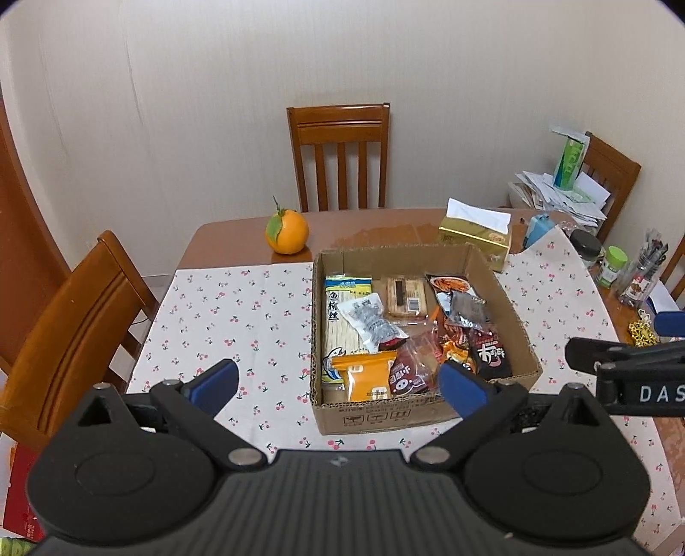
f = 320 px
Estimate how far from the lens the surface at column 507, row 403 is. Report lengths in millimeters. Roughly is fine.
78
I want to know how far the surface at column 298, row 371 is from the surface at column 521, row 118. Report lengths in millimeters. Roughly is fine.
1382
What distance separates the surface at column 99, row 193 from the camera, in millimeters? Roughly is fine.
1242
Camera-to-surface at column 521, row 118 range, in millimeters? Roughly is fine.
1081
From the camera's point of view, which is nearer: the surface at column 441, row 193 or the surface at column 431, row 113?
surface at column 431, row 113
